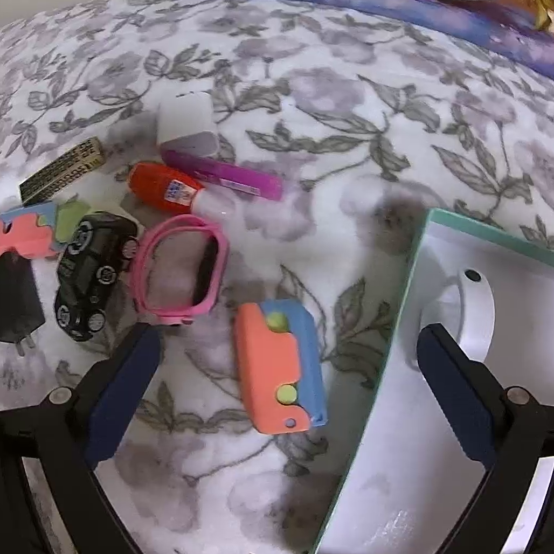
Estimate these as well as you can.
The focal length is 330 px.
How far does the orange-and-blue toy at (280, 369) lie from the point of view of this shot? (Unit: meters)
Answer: I'd estimate 0.154 meters.
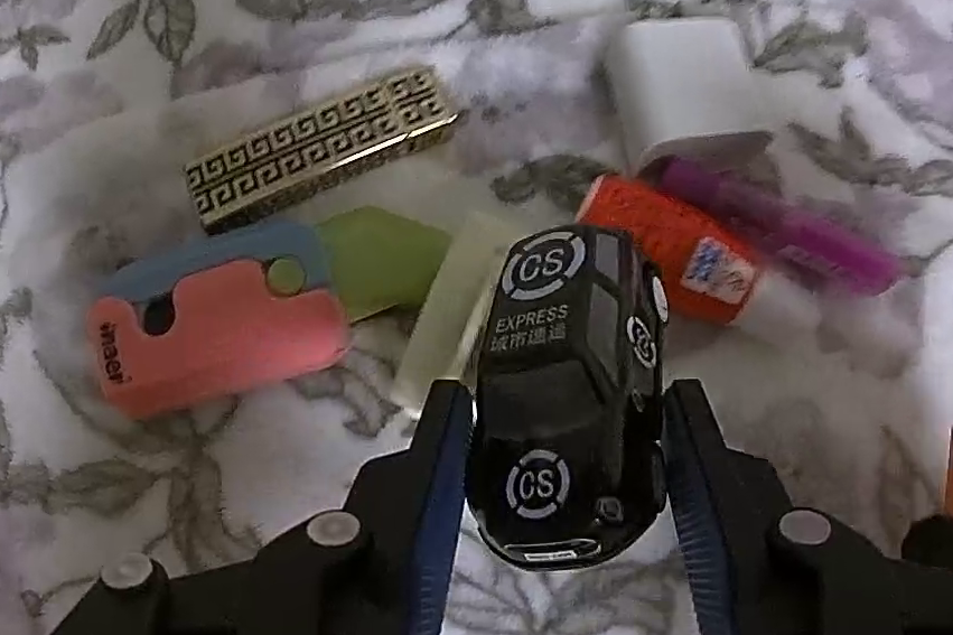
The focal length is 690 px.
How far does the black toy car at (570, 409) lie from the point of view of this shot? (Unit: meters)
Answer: I'd estimate 0.102 meters.
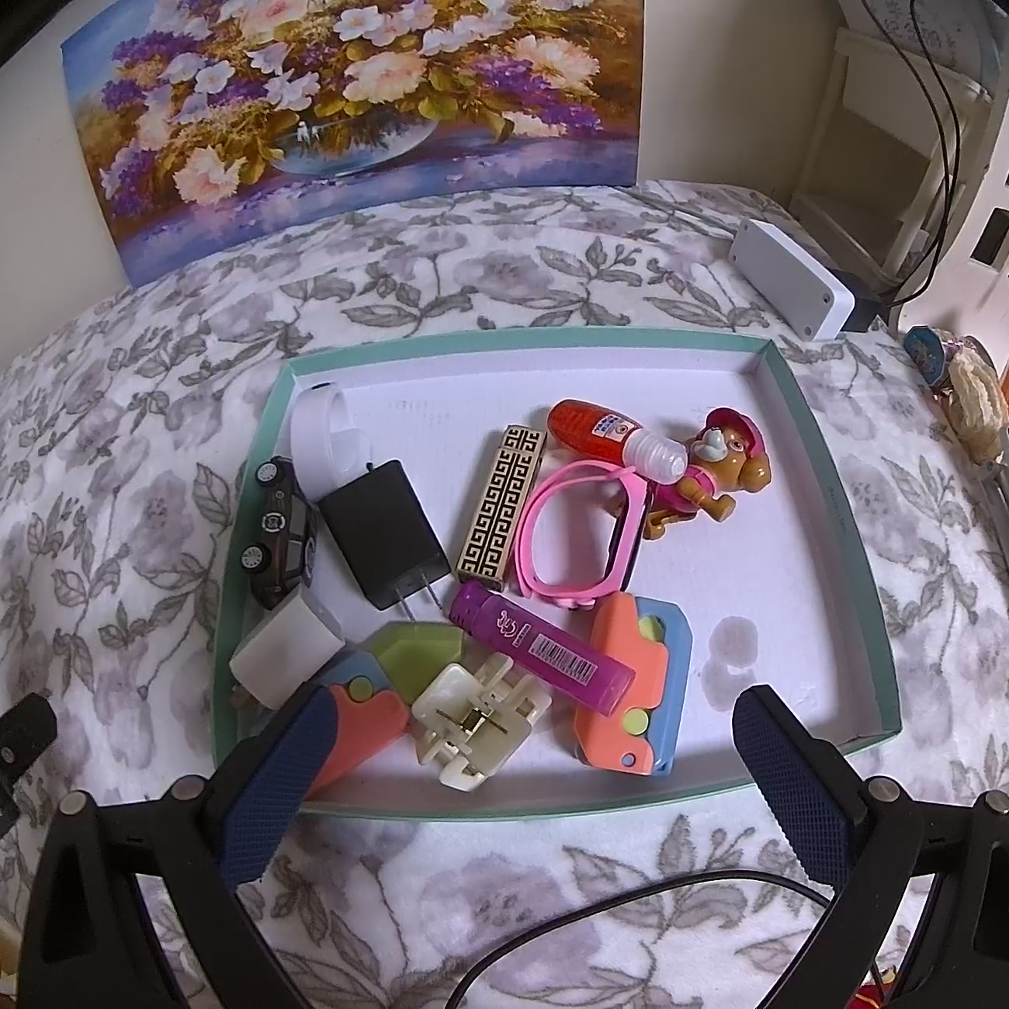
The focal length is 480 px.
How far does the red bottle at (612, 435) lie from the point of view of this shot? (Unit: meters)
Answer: I'd estimate 0.200 meters.
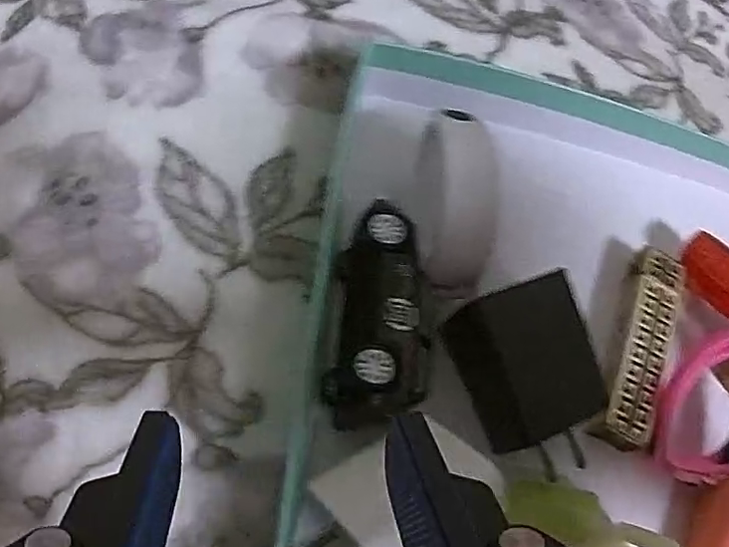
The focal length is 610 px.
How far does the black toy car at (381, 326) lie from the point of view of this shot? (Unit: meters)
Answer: I'd estimate 0.175 meters.
